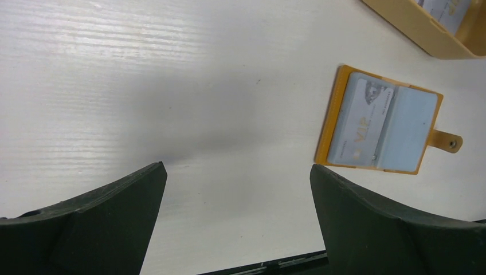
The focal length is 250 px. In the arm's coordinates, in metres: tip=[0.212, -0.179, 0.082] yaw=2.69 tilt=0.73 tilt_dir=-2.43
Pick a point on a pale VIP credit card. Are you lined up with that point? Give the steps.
Pale VIP credit card: at (368, 94)
Spot straight below the gripper: (212, 139)
Gap right in the image: about 0.160 m
Gap up in the image: about 0.039 m
Image right, in the arm's axes = (cos(yaw), sin(yaw)) = (cos(2.69), sin(2.69)) = (-0.900, 0.436)
Image up, in the arm's axes = (-sin(yaw), cos(yaw)) = (-0.436, -0.900)
Move = gap right * image right + gap up * image up = 0.160 * (-0.900, 0.436) + 0.039 * (-0.436, -0.900) = (-0.161, 0.035) m
Target = tip + move = (0.212, -0.179) + (-0.161, 0.035) = (0.051, -0.144) m
Length of the move = sqrt((-0.161)^2 + 0.035^2) = 0.165 m
Lined up (within 0.02 m)? 0.165 >= 0.02, so no
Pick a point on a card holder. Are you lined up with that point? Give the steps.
Card holder: at (379, 132)
Spot straight below the gripper: (212, 139)
Gap right in the image: about 0.183 m
Gap up in the image: about -0.002 m
Image right, in the arm's axes = (cos(yaw), sin(yaw)) = (cos(2.69), sin(2.69)) = (-0.900, 0.436)
Image up, in the arm's axes = (-sin(yaw), cos(yaw)) = (-0.436, -0.900)
Move = gap right * image right + gap up * image up = 0.183 * (-0.900, 0.436) + (-0.002) * (-0.436, -0.900) = (-0.164, 0.082) m
Target = tip + move = (0.212, -0.179) + (-0.164, 0.082) = (0.048, -0.097) m
Length of the move = sqrt((-0.164)^2 + 0.082^2) = 0.183 m
Lined up (within 0.02 m)? 0.183 >= 0.02, so no
